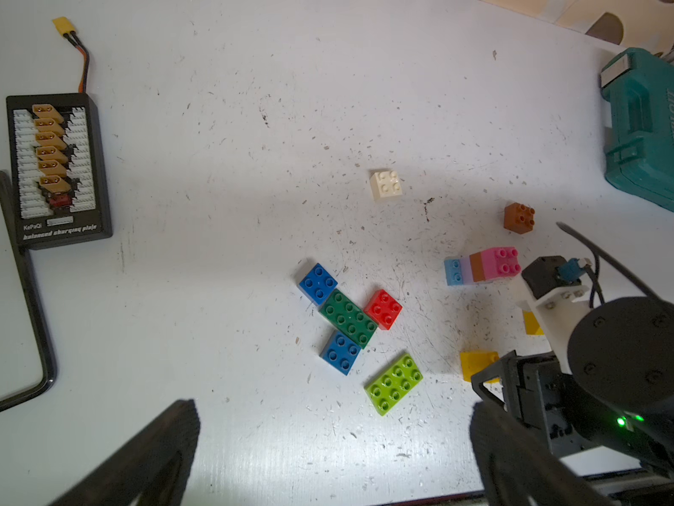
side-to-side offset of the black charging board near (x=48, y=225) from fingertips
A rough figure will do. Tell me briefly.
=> Probably 264 mm left.
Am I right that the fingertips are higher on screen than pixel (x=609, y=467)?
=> Yes.
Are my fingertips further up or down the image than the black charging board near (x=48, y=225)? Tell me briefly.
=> In the image, the fingertips appear further down.
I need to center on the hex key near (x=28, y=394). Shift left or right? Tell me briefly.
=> Left, that's it.
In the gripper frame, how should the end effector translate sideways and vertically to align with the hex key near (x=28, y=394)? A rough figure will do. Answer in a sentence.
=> You'd move 262 mm left and 121 mm down.
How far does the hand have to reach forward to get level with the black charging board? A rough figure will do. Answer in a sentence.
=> It's 183 mm.
